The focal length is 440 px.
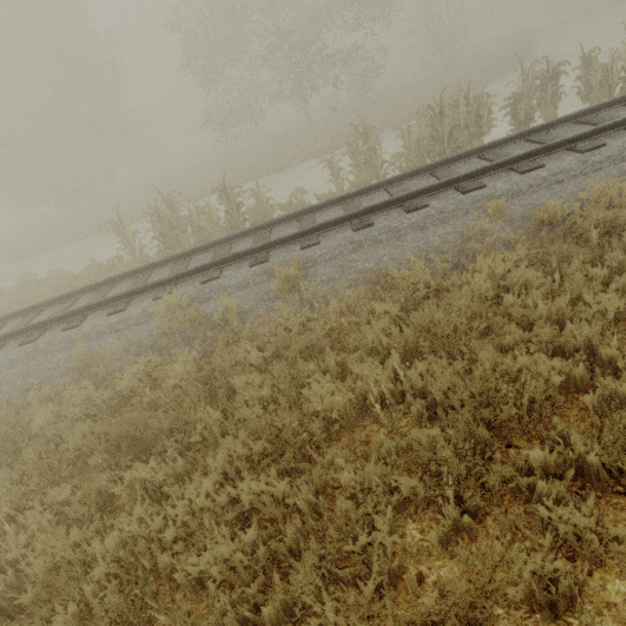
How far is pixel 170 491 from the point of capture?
14.1 ft

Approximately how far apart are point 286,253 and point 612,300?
17.0ft

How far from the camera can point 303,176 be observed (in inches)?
765

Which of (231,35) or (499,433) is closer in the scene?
(499,433)

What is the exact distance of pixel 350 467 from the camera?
3952mm

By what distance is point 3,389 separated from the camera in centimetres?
751

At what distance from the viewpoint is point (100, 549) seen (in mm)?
3535

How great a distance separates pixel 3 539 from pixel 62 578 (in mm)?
1680

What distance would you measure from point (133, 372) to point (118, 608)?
418 cm

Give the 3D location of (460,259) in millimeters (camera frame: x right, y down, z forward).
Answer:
(2128, -755, 6484)

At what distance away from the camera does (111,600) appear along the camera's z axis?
3210 millimetres

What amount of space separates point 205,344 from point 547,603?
5426 millimetres

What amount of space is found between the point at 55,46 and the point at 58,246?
44.1ft

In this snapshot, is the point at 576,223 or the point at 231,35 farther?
the point at 231,35

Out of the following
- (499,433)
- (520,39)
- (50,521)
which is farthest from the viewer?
(520,39)

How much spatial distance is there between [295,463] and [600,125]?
782cm

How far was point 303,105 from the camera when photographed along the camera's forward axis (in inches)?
1051

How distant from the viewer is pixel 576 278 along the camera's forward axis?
5.10 m

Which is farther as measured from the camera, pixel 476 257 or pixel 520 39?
pixel 520 39

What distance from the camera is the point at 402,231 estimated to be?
7557 millimetres

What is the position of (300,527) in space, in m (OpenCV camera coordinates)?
(-0.11, 1.79, 3.58)

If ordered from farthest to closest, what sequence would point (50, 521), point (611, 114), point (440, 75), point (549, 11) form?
point (549, 11) > point (440, 75) > point (611, 114) > point (50, 521)
